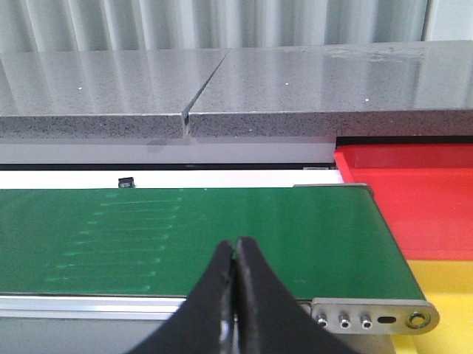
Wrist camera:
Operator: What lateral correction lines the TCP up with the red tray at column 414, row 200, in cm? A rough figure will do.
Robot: Right: 22 centimeters.
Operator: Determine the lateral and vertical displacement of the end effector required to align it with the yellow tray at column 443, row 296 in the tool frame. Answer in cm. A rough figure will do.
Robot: Right: 18 centimeters / down: 15 centimeters.
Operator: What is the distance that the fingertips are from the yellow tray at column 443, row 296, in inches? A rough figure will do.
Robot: 11 inches.
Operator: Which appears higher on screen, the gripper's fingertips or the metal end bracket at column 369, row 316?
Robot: The gripper's fingertips.
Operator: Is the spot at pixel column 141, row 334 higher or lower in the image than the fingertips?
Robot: Lower.
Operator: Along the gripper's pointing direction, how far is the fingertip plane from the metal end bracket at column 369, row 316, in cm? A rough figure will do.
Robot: 9 centimeters.
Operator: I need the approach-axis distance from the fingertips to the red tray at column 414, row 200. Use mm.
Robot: 326 millimeters.
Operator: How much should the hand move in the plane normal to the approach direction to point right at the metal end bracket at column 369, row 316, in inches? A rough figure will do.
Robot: Right: 3 inches / down: 4 inches.
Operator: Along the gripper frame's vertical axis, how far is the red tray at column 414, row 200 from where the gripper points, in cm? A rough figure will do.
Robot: Down: 13 centimeters.
